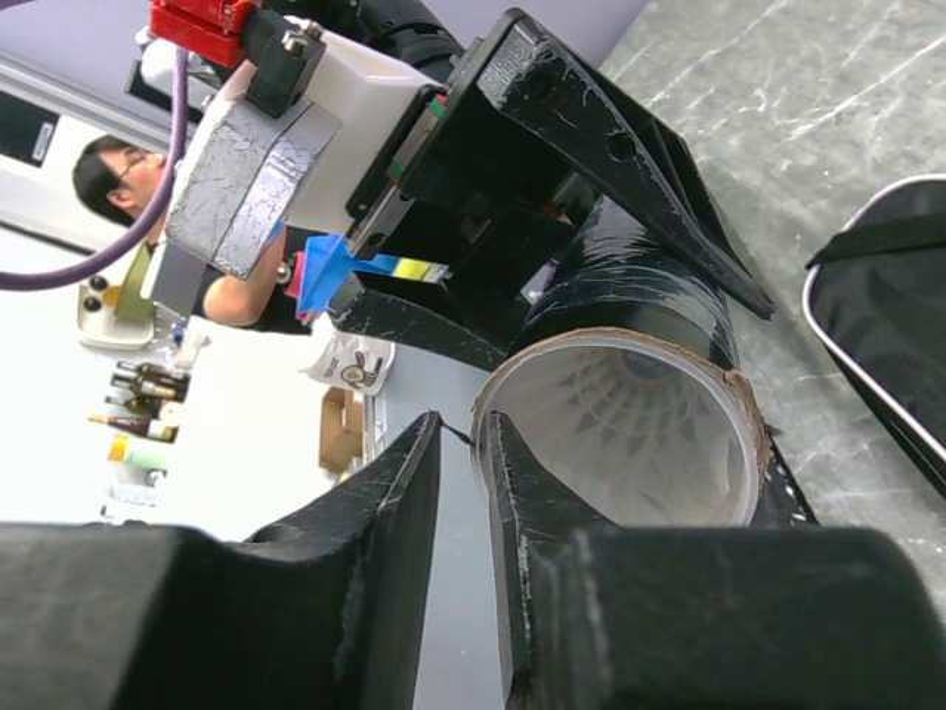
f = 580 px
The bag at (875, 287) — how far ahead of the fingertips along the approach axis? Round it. 5 in
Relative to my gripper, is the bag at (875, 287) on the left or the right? right
